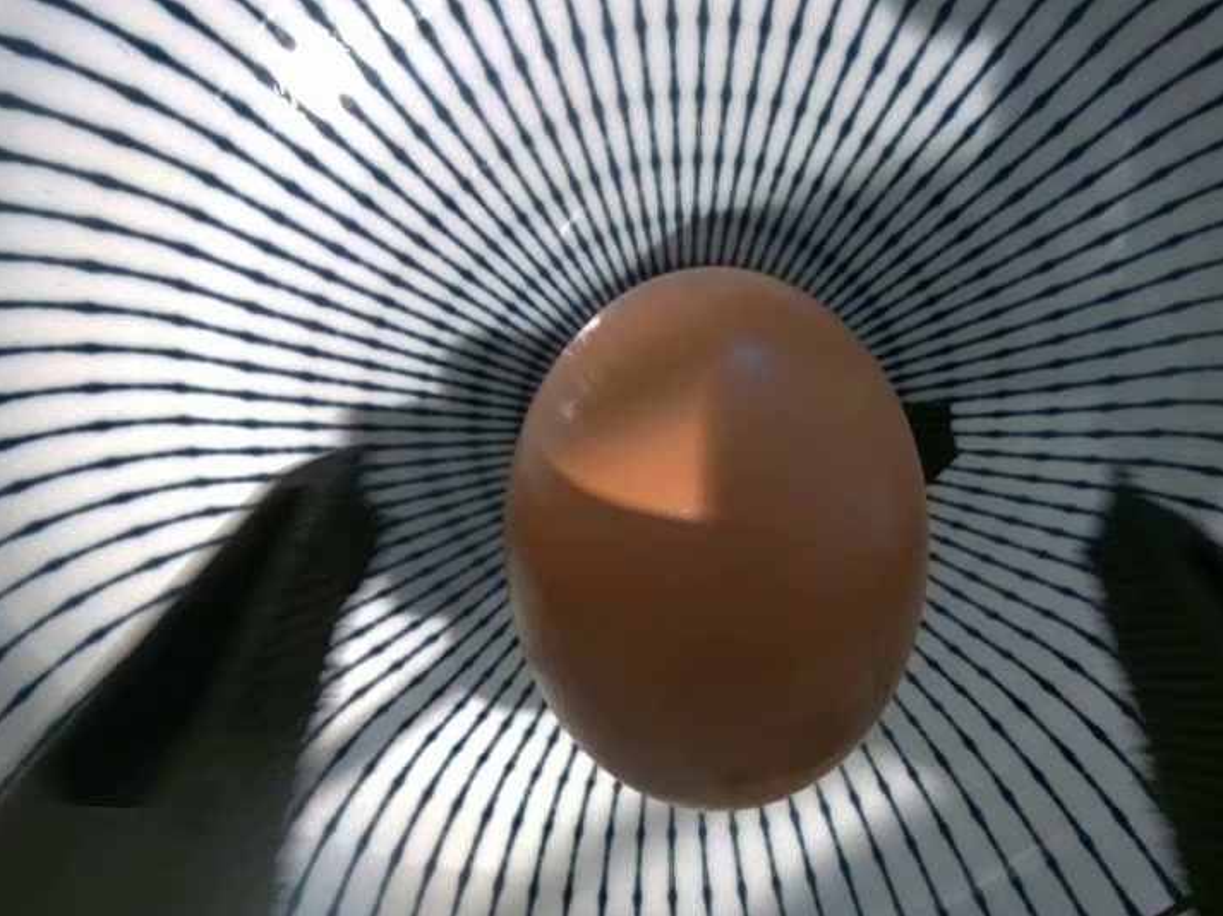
[request] Find the true width of the egg. Report lengths in centimetres. Digits only.
[reply] 4.0
[request] How much distance separates the camera from the striped bowl? Report lengths in centimetres. Digits only.
[reply] 10.8
[request] Give me the range from the camera to the egg. Report lengths in centimetres. Digits only.
[reply] 9.7
